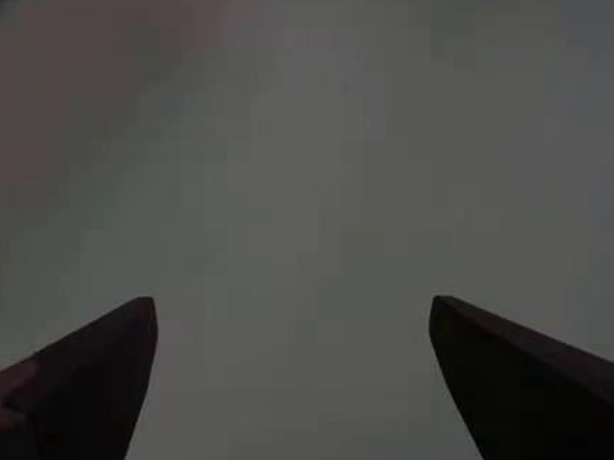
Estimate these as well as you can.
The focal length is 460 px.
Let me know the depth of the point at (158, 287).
~0.23 m

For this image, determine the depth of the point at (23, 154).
~0.28 m

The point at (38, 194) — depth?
~0.26 m

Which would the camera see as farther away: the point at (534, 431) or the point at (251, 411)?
the point at (251, 411)

